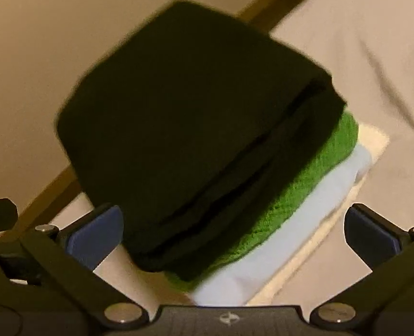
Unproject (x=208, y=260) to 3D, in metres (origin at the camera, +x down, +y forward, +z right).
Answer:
(0.087, 0.332, 0.000)

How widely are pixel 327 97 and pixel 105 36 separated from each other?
1165 millimetres

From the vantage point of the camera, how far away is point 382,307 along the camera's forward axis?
0.06 metres

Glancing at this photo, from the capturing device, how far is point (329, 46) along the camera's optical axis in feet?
1.91

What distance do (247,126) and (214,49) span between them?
102 millimetres

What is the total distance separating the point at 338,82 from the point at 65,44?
1037 mm

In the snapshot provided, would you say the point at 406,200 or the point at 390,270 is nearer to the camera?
the point at 390,270

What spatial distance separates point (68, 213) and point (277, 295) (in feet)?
1.14

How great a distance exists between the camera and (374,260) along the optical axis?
105mm

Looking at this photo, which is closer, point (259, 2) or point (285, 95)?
point (285, 95)

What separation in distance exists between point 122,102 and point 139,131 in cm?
5.1

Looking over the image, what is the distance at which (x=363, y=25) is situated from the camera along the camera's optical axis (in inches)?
22.77

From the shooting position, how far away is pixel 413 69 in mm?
488

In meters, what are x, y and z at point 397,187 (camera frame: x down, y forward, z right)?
(0.031, 0.421, 0.246)

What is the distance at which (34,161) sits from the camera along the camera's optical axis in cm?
133.8

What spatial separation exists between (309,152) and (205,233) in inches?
5.82

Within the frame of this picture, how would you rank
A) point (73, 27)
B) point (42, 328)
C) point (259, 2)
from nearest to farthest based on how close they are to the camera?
point (42, 328), point (73, 27), point (259, 2)

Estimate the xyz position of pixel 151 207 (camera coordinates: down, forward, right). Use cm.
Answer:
(3.0, 26.7, -4.1)

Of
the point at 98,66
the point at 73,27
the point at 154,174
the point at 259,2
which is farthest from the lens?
the point at 259,2

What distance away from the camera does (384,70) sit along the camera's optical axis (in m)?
0.51

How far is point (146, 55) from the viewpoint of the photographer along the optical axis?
1.210 ft

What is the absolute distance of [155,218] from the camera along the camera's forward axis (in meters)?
0.26

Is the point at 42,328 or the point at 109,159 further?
the point at 109,159
